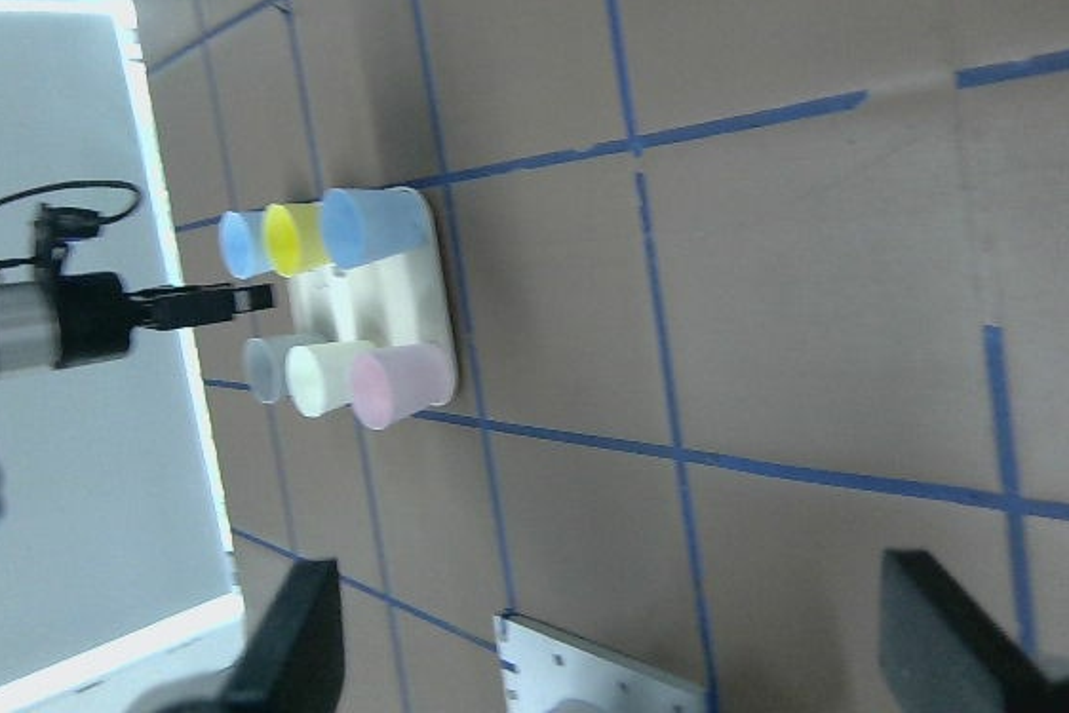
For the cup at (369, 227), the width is 66 mm.
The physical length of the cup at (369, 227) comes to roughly 99 mm.
